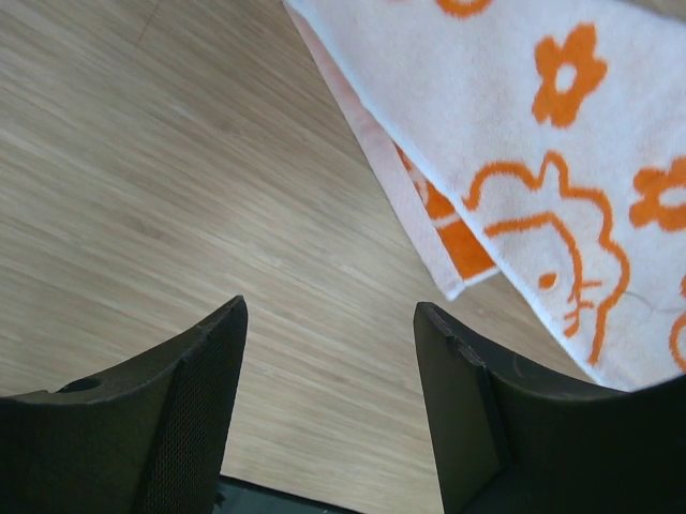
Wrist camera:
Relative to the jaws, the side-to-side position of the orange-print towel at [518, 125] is 4 inches to the right.
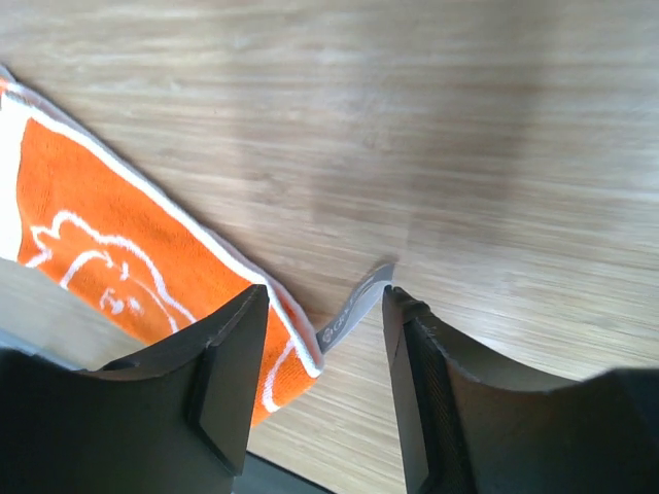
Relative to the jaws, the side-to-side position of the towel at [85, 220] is 6 inches to the left.
